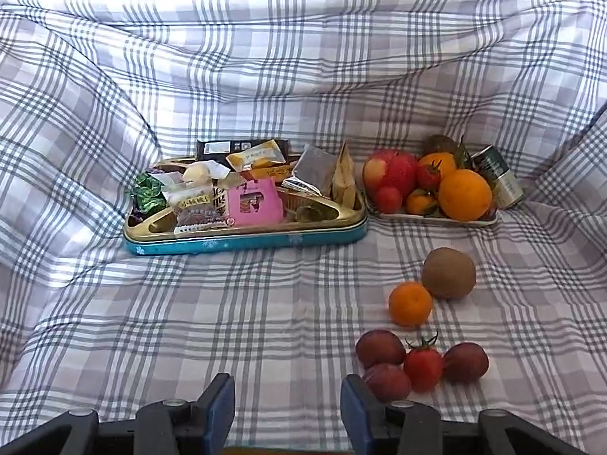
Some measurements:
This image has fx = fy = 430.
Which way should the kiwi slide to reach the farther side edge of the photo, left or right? left
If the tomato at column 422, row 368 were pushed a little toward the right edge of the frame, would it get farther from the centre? yes
